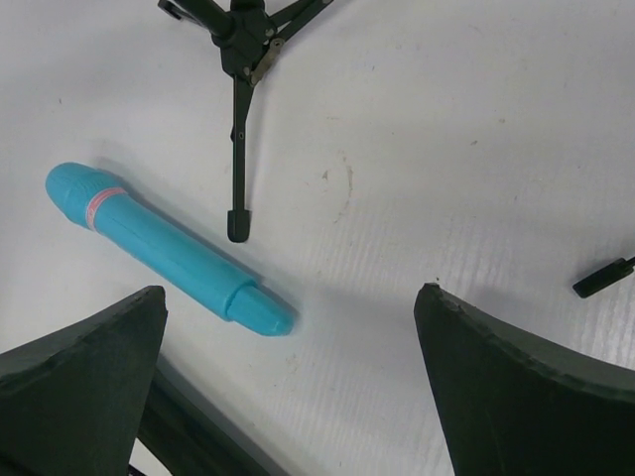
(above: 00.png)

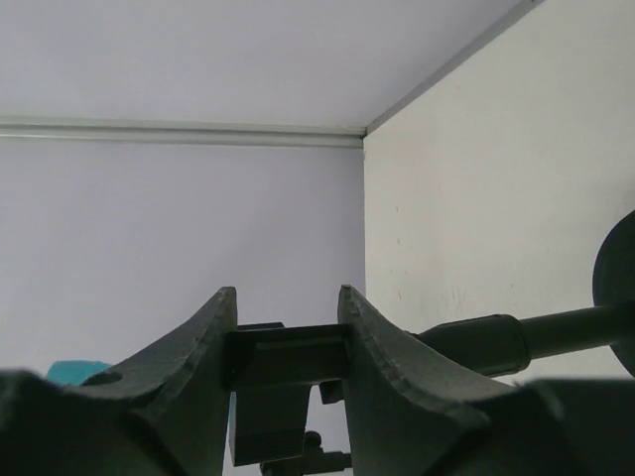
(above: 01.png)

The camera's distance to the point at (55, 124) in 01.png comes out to 0.63 m.
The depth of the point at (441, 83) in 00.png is 0.24 m.
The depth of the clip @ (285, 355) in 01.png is 0.12 m.
